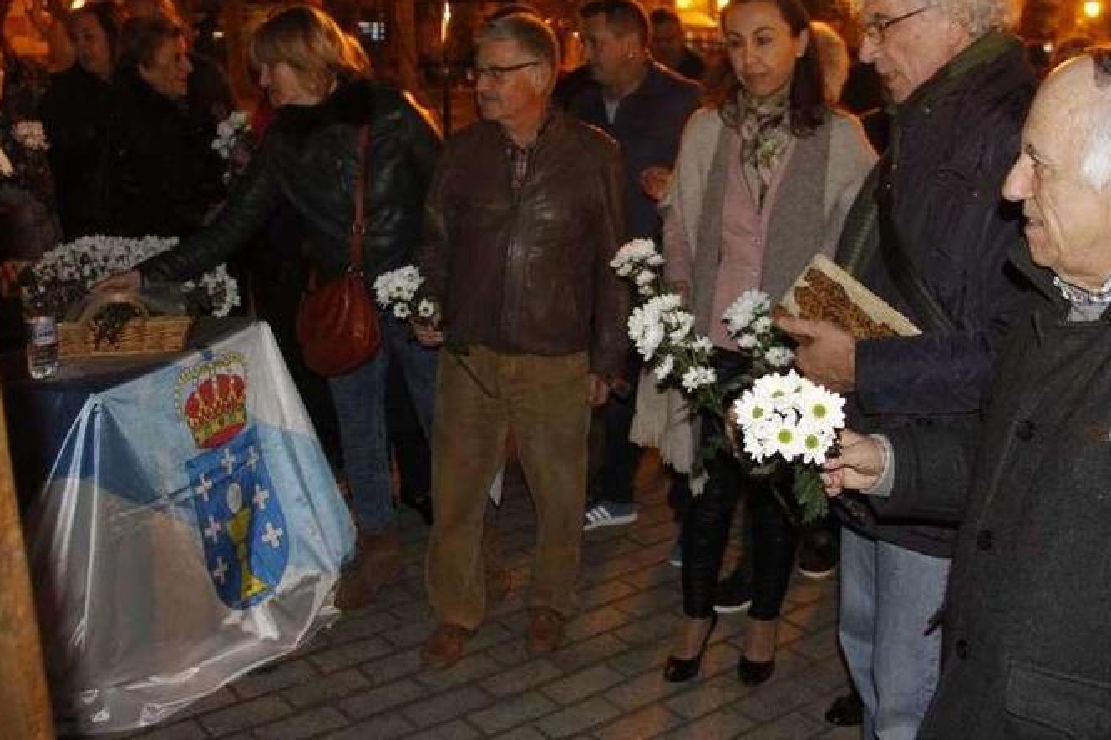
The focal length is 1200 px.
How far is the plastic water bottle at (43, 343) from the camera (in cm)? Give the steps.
Edges: (41, 315), (43, 379)
Real size ≈ 20.7 cm
Size in the image = √((43 - 41)² + (379 - 315)²) = 64 px
Distance from the camera = focal length · real size / size in the image = 1200 · 20.7 / 64 = 388.1 cm
